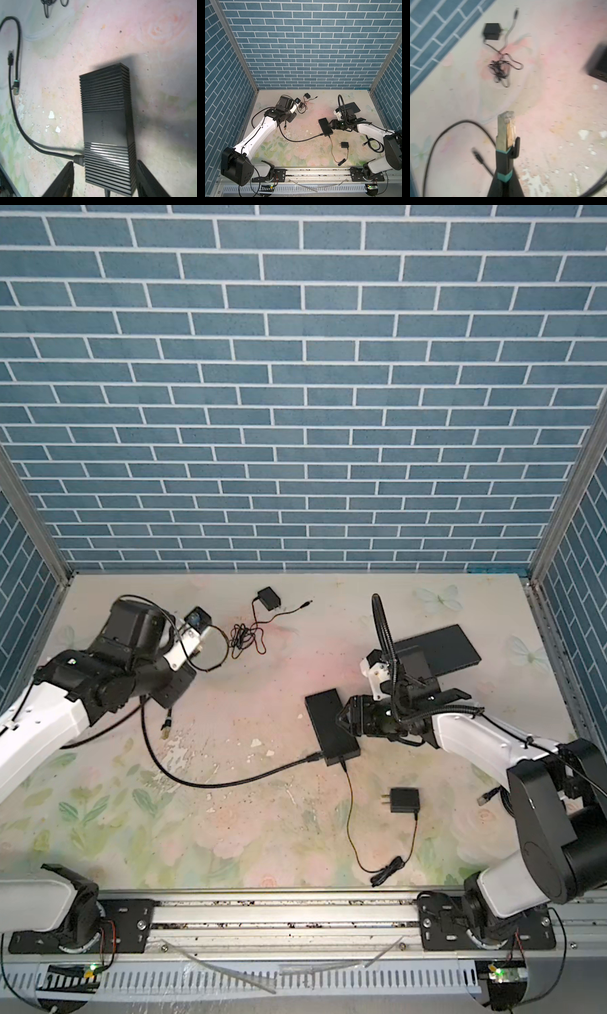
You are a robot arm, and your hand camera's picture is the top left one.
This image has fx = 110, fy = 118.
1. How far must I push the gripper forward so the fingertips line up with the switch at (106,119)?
5.1 cm.
